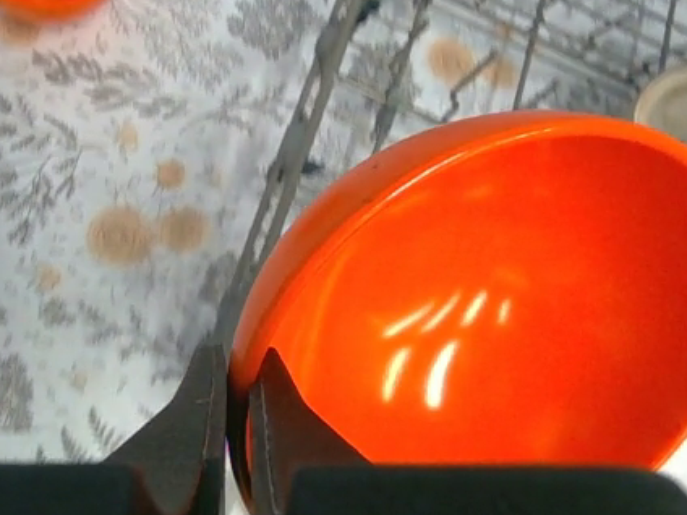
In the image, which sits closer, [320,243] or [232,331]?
[320,243]

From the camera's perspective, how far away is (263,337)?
4.63 inches

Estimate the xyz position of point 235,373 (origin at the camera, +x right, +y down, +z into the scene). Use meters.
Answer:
(-0.019, 0.020, 0.120)

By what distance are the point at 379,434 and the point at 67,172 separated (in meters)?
0.335

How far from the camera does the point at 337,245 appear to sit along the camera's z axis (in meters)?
0.115

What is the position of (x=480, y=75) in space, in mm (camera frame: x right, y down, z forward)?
(103, -141, 556)

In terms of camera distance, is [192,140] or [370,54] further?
[370,54]

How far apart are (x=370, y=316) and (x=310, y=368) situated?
0.064ft

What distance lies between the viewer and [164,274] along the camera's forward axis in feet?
1.439

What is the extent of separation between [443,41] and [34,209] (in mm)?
331

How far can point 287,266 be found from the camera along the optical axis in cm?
11.9

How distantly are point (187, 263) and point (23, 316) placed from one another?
107 millimetres

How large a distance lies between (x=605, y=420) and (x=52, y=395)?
32.7 cm

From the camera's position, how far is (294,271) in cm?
11.6

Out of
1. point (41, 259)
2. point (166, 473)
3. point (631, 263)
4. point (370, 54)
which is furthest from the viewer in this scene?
point (370, 54)

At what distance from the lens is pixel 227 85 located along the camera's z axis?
1.592 ft

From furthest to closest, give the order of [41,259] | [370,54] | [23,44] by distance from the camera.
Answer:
1. [370,54]
2. [23,44]
3. [41,259]

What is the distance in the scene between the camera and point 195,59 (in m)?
0.482

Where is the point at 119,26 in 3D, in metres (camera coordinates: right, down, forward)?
(-0.156, -0.160, 0.469)

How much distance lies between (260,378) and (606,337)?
9.9 centimetres

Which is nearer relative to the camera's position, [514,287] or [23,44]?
[514,287]

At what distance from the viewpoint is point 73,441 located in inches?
15.63

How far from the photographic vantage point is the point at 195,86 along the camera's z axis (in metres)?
0.477
